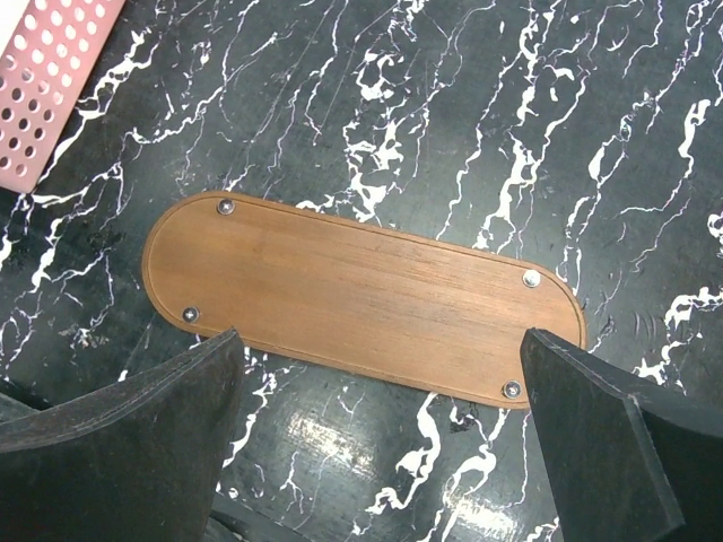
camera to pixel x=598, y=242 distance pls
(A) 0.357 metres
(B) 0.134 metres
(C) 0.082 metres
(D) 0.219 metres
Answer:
A
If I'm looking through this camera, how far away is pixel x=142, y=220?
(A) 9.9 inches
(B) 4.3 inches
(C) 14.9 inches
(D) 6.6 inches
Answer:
C
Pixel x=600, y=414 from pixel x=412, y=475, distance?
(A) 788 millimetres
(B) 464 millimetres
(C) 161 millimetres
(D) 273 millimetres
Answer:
D
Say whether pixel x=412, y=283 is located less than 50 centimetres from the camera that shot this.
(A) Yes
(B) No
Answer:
A
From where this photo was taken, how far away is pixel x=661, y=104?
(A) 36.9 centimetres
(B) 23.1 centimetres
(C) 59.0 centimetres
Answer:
A
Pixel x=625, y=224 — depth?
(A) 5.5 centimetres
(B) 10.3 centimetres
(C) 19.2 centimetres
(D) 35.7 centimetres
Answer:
D
